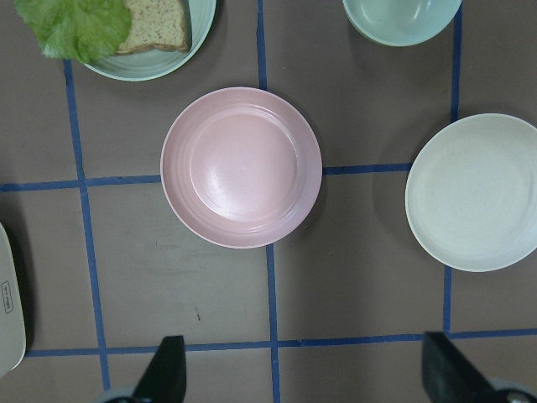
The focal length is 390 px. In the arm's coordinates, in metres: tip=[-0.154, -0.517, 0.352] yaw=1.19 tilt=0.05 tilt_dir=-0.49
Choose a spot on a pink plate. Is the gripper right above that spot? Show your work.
Pink plate: pixel (241, 166)
Spot straight below the gripper: (281, 204)
Gap right in the picture ~ -0.052 m
Gap up in the picture ~ 0.050 m
Picture right, in the arm's axes = (cos(yaw), sin(yaw)) = (cos(1.19), sin(1.19)) = (0.372, 0.928)
Picture up, in the arm's axes = (-sin(yaw), cos(yaw)) = (-0.928, 0.372)
Move = gap right * picture right + gap up * picture up = -0.052 * (0.372, 0.928) + 0.050 * (-0.928, 0.372) = (-0.066, -0.030) m
New position = tip + move = (-0.154, -0.517) + (-0.066, -0.030) = (-0.220, -0.547) m
Distance to move = sqrt((-0.066)**2 + (-0.030)**2) = 0.072 m
Lined up (within 0.02 m)? 0.072 >= 0.02, so no
